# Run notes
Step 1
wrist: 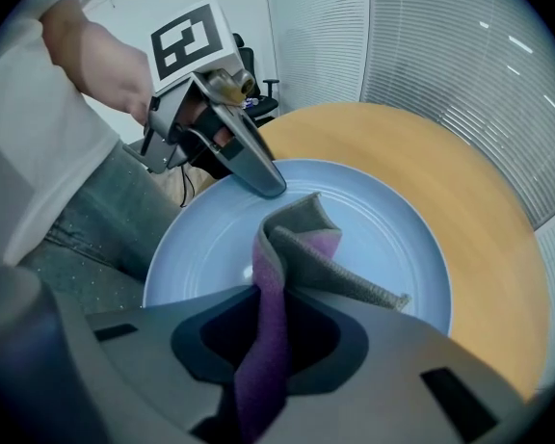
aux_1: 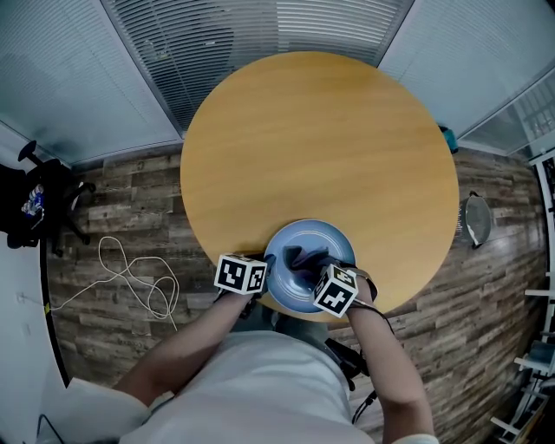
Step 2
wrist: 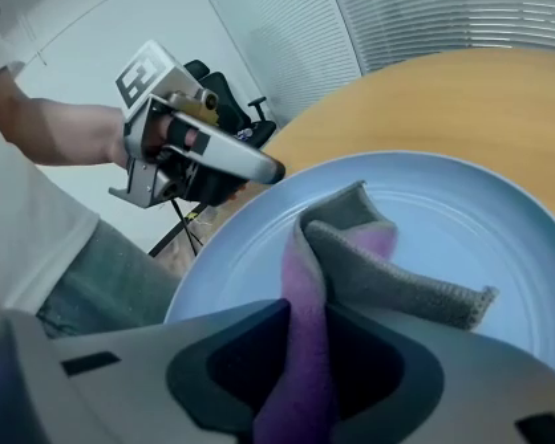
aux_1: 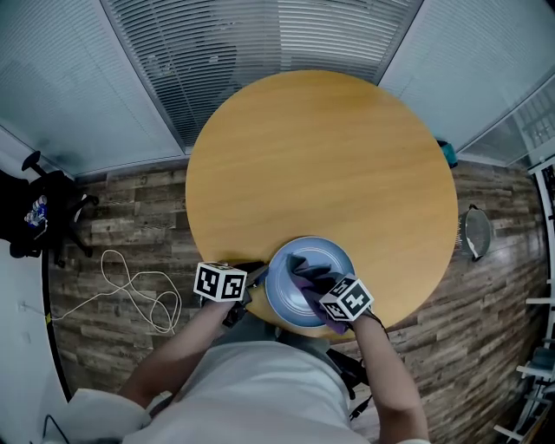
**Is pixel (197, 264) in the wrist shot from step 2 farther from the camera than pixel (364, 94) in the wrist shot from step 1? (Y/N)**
N

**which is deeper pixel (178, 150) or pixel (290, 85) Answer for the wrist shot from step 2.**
Pixel (290, 85)

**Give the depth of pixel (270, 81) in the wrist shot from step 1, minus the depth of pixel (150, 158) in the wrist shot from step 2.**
91.1 centimeters

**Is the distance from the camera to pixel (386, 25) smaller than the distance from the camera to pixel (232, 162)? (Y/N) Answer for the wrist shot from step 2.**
N

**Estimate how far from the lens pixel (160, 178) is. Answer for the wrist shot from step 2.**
Approx. 18.8 centimeters

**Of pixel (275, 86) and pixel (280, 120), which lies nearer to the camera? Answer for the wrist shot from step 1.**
Pixel (280, 120)

